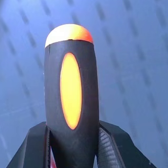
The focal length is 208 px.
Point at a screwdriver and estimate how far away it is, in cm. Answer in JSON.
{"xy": [71, 112], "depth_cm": 8.5}
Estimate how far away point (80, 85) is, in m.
0.085
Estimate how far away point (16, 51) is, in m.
0.198
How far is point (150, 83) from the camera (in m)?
0.183
